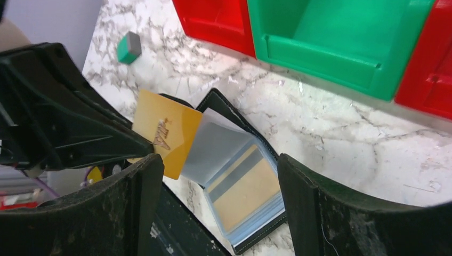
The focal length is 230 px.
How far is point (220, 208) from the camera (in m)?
0.260
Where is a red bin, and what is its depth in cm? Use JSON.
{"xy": [214, 29], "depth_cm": 25.0}
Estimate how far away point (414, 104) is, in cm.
14.6
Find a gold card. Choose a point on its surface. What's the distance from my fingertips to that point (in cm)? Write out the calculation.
Where the fingertips would meet: at (219, 158), depth: about 14.9 cm
Gold card: at (167, 121), depth: about 18.9 cm
Forward = object depth - fingertip depth = 18.9 - 14.9 = 4.0 cm
Right of the fingertips: about -4.4 cm
Down from the fingertips: about -2.5 cm
Distance = sqrt(forward^2 + right^2 + down^2) = sqrt(4.0^2 + (-4.4)^2 + (-2.5)^2) = 6.5 cm
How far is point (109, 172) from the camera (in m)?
0.427
